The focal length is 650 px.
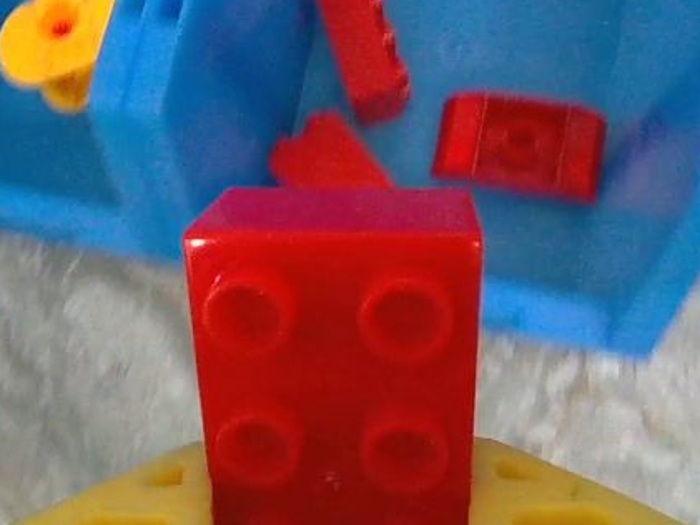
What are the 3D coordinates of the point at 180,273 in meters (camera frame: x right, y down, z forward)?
(-0.073, 0.005, 0.278)

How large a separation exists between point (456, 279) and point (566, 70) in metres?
0.225

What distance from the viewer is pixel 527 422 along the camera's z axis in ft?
0.819

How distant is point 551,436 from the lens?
24.8 centimetres

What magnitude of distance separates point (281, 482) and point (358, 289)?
2.4 cm

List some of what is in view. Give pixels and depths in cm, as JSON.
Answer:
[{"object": "red brick", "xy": [338, 416], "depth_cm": 6.9}]

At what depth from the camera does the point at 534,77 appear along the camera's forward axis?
262mm

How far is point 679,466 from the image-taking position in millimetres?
240

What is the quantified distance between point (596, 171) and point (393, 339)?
0.642 ft

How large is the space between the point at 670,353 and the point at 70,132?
0.880 feet

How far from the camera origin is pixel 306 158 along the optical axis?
0.786 feet

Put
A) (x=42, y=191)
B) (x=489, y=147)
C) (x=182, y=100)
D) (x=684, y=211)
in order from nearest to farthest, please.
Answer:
1. (x=684, y=211)
2. (x=182, y=100)
3. (x=489, y=147)
4. (x=42, y=191)

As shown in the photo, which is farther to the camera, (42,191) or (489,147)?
(42,191)

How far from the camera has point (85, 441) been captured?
0.904 ft

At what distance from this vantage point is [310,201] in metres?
0.072

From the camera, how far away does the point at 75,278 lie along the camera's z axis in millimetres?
286

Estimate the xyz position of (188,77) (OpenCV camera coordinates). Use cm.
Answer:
(-4.5, -5.1, 17.6)

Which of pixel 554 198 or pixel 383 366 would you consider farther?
pixel 554 198
